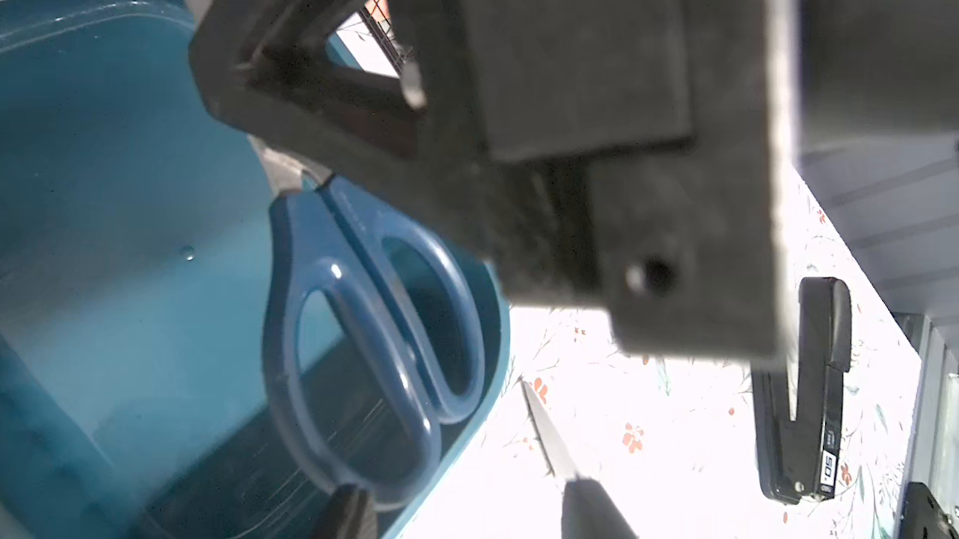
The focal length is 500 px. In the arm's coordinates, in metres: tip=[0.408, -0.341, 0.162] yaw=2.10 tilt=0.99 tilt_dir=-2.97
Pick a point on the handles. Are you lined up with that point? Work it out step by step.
Handles: pixel (373, 332)
Going straight down, the gripper lands at: (301, 484)
Error right in the picture ≈ -0.014 m (measured in the arm's xy plane; from this camera angle, the point appears right of the landing spot)
Error up in the picture ≈ 0.033 m
Picture right, in the arm's axes = (cos(yaw), sin(yaw)) = (cos(2.10), sin(2.10)) = (-0.505, 0.863)
Picture up, in the arm's axes = (-sin(yaw), cos(yaw)) = (-0.863, -0.505)
Move = error right × picture right + error up × picture up = -0.014 × (-0.505, 0.863) + 0.033 × (-0.863, -0.505) = (-0.021, -0.029) m
Target = tip + move = (0.408, -0.341) + (-0.021, -0.029) = (0.387, -0.370) m
Distance to move = √((-0.021)² + (-0.029)²) = 0.036 m
Lined up (within 0.02 m)? 0.036 ≥ 0.02, so no
